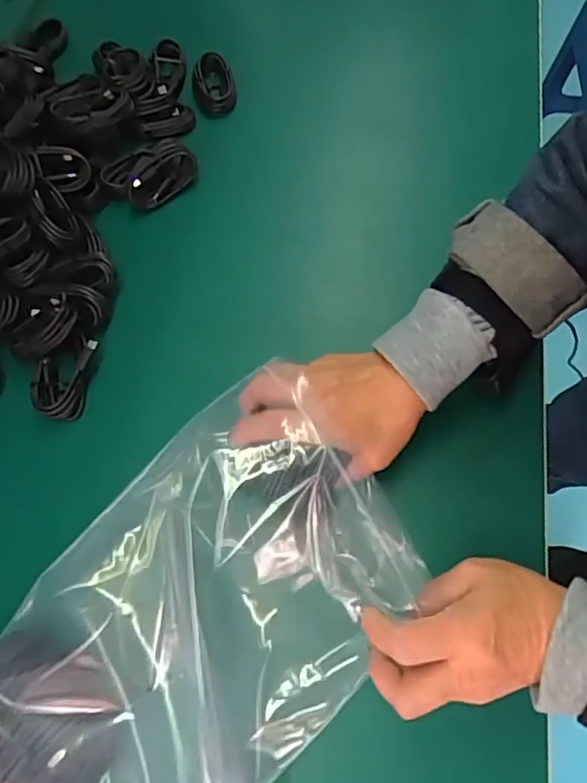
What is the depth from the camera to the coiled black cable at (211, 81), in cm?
58.4
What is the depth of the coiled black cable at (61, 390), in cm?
45.2
